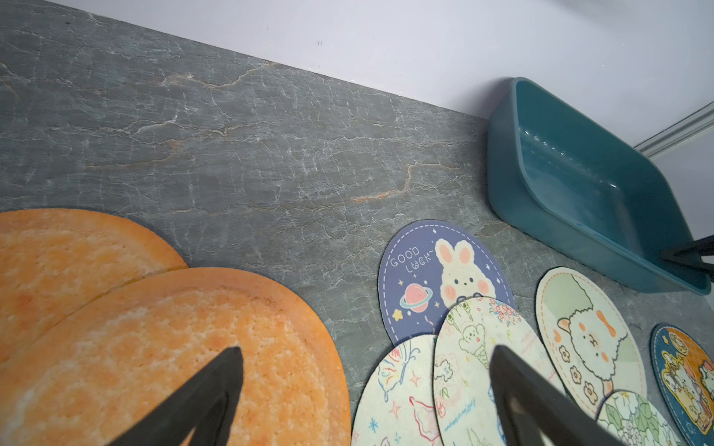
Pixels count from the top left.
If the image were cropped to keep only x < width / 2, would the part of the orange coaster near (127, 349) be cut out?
no
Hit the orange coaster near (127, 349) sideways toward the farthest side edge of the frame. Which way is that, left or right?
right
